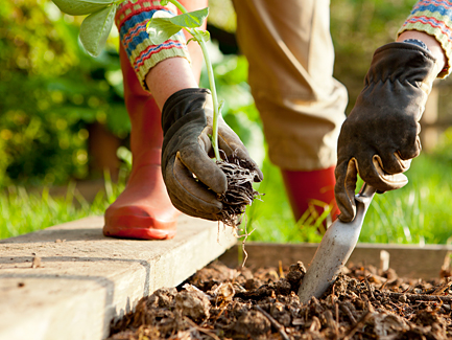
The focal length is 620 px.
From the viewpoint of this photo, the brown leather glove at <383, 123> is 28.1 inches away.
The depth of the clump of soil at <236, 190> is 28.2 inches.
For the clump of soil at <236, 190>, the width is 1.9 inches.
